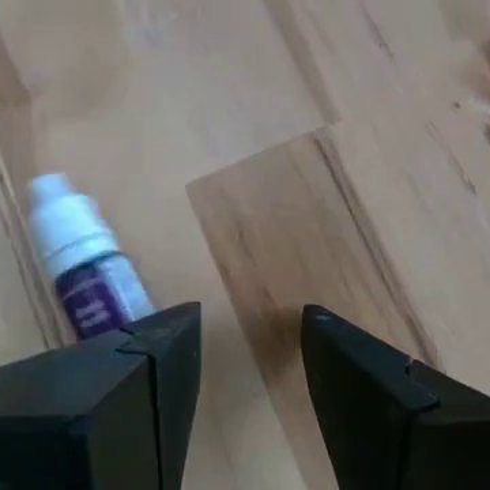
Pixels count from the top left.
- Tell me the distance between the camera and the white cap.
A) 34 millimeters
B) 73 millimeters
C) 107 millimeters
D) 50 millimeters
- C
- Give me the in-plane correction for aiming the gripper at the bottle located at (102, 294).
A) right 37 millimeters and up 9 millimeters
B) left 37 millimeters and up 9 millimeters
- B
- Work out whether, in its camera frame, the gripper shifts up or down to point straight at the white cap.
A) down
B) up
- B
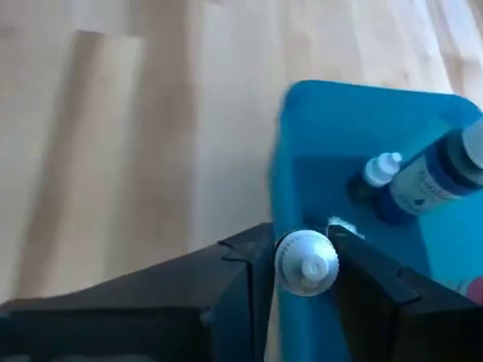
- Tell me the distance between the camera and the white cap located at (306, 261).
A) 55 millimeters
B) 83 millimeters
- B
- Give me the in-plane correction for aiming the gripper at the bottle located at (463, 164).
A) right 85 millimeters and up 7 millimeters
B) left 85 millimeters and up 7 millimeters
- A
